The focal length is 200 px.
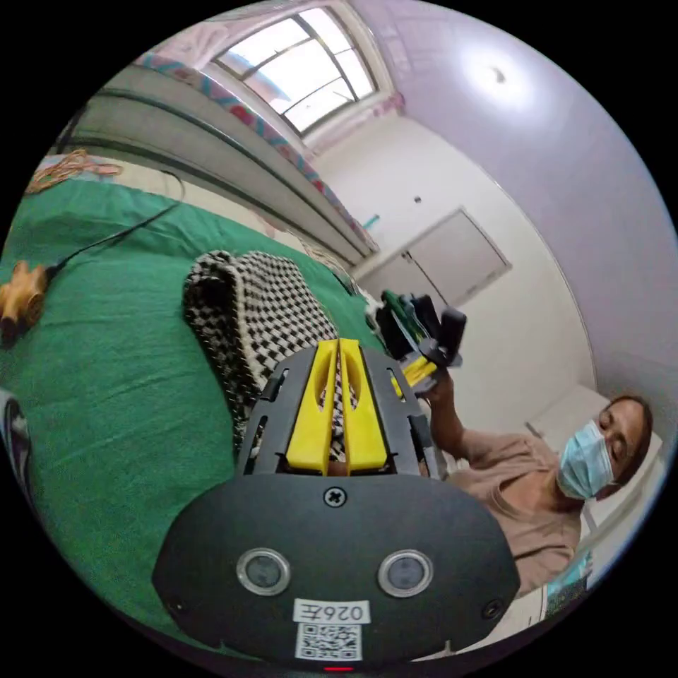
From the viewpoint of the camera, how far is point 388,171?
96.50 inches

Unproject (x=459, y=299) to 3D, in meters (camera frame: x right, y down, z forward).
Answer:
(1.595, -0.630, 2.431)

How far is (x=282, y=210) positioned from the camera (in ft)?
4.21

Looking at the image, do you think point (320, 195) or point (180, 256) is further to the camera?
point (320, 195)

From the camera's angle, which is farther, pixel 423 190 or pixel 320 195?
pixel 423 190

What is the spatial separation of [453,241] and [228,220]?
2.88 m

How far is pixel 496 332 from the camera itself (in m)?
2.25

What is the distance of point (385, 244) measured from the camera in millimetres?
2682

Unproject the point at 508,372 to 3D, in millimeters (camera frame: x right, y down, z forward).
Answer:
(2303, 387, 2204)

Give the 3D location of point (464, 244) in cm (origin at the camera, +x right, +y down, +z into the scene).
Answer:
(170.3, -142.0, 229.3)

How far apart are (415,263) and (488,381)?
77.06 inches

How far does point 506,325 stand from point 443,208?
189.7 cm

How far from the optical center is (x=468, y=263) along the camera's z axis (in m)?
2.32

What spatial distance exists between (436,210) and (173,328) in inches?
130.10

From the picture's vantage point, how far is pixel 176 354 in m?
0.21

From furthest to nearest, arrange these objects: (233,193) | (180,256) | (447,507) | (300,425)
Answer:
(233,193) > (180,256) > (300,425) > (447,507)

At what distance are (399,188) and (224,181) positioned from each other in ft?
8.90

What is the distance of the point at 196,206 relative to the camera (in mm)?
362

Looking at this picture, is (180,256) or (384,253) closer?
(180,256)

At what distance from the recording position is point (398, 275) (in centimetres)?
269.4

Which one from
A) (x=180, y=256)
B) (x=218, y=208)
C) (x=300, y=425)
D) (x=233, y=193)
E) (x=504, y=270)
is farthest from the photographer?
(x=504, y=270)

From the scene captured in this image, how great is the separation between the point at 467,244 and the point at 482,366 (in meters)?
1.71

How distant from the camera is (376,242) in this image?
8.900ft
